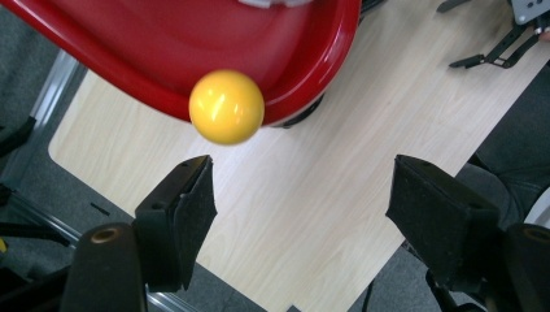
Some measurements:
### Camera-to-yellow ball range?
About 107 millimeters.

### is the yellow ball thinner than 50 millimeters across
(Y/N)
Y.

